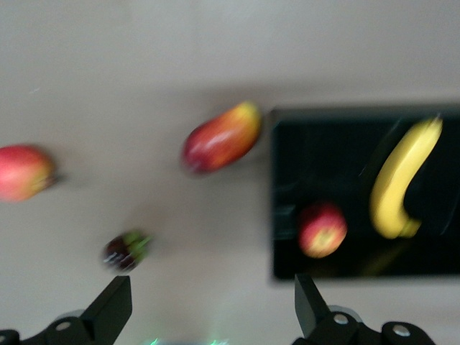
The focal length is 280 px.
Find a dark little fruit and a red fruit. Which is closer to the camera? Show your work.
Dark little fruit: pixel (126, 249), depth ≈ 44.2 cm
Red fruit: pixel (26, 171), depth ≈ 37.8 cm
Comparison: 37.8 < 44.2
Answer: red fruit
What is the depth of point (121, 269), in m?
0.452
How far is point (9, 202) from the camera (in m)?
0.464
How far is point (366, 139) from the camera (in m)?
0.405
